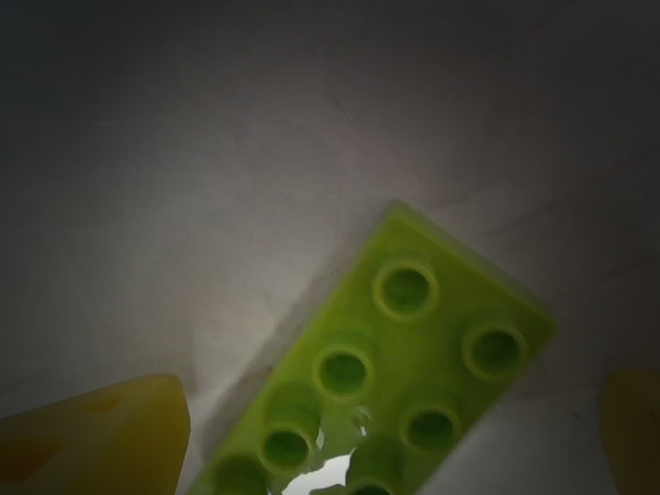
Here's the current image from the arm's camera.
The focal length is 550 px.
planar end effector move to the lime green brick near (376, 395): 3 mm left, 6 mm up
